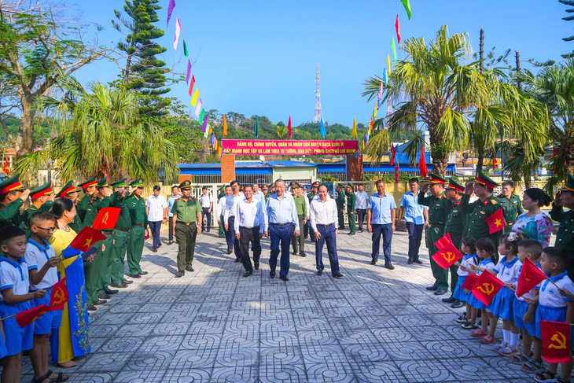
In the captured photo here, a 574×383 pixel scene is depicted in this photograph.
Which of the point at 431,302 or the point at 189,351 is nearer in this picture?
the point at 189,351

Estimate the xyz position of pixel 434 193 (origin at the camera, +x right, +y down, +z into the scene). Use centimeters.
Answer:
(257, 3, 700)

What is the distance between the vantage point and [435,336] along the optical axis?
14.9ft

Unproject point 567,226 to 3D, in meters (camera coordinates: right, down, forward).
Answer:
(2.66, 0.34, 3.82)

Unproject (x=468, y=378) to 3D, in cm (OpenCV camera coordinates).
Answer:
(159, 164, 354)

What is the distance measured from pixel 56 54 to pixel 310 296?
971 centimetres

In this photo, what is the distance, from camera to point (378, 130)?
1469 cm

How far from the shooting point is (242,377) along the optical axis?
3.63 m

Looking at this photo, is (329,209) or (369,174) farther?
(369,174)

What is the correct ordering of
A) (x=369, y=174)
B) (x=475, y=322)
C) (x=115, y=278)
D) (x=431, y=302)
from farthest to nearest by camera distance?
1. (x=369, y=174)
2. (x=115, y=278)
3. (x=431, y=302)
4. (x=475, y=322)

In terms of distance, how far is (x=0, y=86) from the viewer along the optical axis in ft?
36.0

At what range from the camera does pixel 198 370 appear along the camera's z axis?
3766 millimetres

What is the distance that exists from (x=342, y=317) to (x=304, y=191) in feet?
29.0

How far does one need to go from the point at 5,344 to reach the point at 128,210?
169 inches

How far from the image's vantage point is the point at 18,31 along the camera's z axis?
404 inches

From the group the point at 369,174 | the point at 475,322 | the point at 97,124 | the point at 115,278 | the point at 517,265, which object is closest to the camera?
the point at 517,265

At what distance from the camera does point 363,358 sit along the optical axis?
3998 mm

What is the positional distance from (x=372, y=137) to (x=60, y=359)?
12472mm

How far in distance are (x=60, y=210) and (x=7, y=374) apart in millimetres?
1805

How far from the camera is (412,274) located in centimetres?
768

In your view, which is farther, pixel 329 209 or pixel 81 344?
pixel 329 209

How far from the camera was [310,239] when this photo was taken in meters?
13.1

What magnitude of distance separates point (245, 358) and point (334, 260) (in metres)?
3.68
